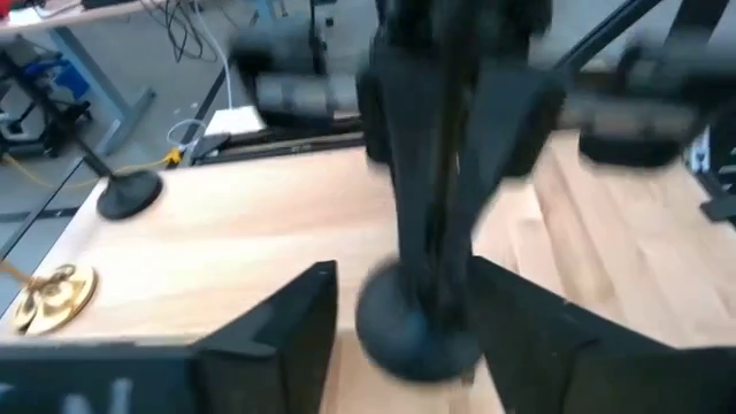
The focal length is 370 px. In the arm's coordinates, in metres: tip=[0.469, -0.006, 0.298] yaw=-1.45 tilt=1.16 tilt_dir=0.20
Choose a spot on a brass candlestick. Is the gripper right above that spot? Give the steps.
Brass candlestick: at (54, 297)
Spot straight below the gripper: (426, 382)
Offset right in the picture ≈ -0.307 m
Offset up in the picture ≈ 0.107 m
Picture right, in the arm's axes = (cos(yaw), sin(yaw)) = (cos(-1.45), sin(-1.45)) = (0.121, -0.993)
Picture up, in the arm's axes = (-sin(yaw), cos(yaw)) = (0.993, 0.121)
Move = offset right · picture right + offset up · picture up = -0.307 · (0.121, -0.993) + 0.107 · (0.993, 0.121) = (0.069, 0.318) m
Target = tip + move = (0.469, -0.006) + (0.069, 0.318) = (0.538, 0.312) m
Length of the move = √(0.069² + 0.318²) = 0.325 m
Lined up (within 0.02 m)? 0.325 ≥ 0.02, so no
